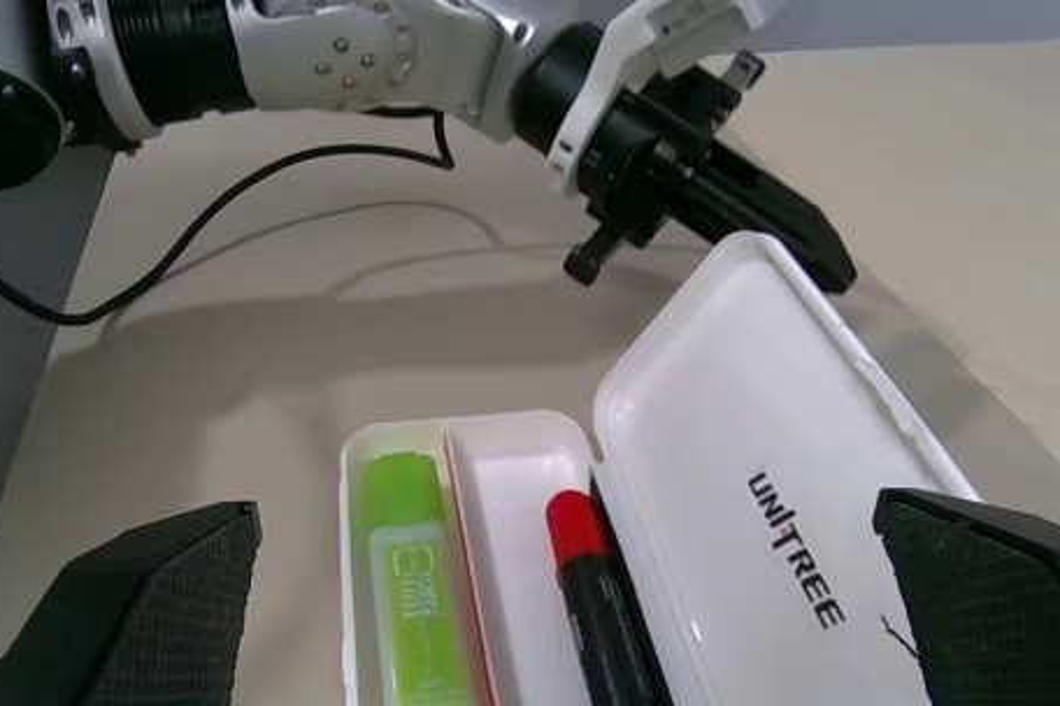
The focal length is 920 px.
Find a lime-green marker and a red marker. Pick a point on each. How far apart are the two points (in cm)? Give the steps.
Lime-green marker: pixel (414, 623), depth ≈ 25.5 cm
Red marker: pixel (619, 676), depth ≈ 24.2 cm
Difference across the image ≈ 5.6 cm
Depth difference = 25.5 − 24.2 = 1.3 cm
Total distance = √(difference across the image² + depth difference²) = √(5.6² + 1.3²) = 5.7 cm
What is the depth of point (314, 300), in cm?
41.0
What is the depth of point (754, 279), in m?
0.258
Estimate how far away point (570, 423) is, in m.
0.330
